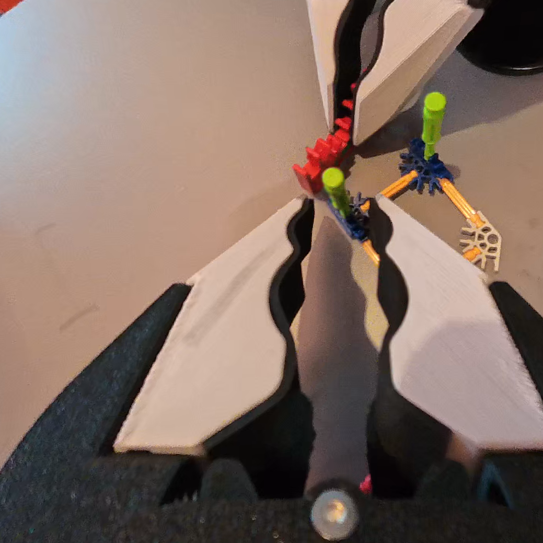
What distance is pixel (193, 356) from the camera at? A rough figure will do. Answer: 8 centimeters
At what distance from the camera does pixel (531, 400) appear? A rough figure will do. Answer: 6 centimeters
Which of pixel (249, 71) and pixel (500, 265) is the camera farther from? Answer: pixel (249, 71)
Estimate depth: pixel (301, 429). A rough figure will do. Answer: 15 centimeters
